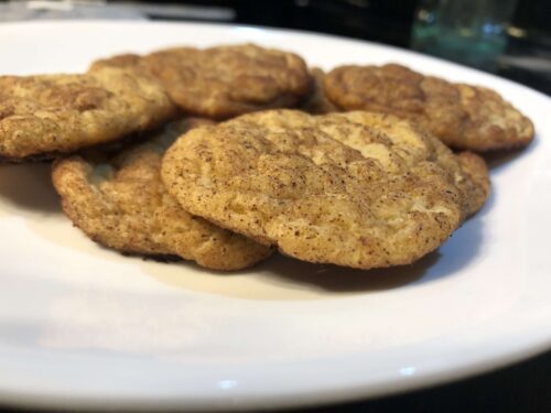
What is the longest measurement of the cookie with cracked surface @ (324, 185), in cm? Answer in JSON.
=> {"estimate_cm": 7}
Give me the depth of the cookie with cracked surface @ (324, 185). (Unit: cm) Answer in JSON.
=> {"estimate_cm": 22}
